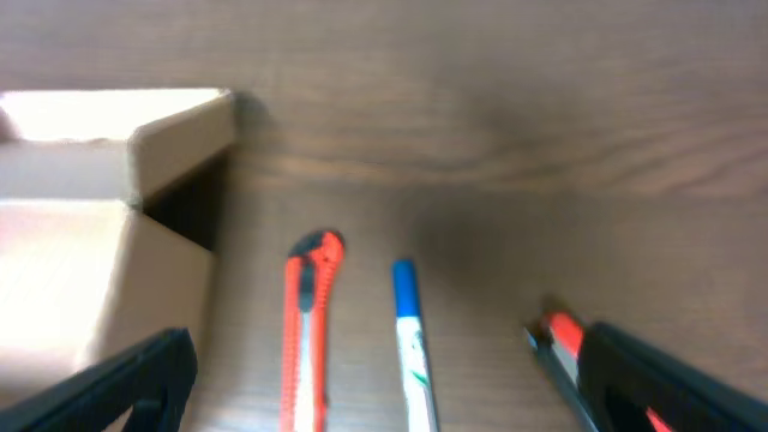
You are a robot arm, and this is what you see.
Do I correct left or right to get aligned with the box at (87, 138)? left
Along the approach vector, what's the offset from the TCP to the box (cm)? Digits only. 24
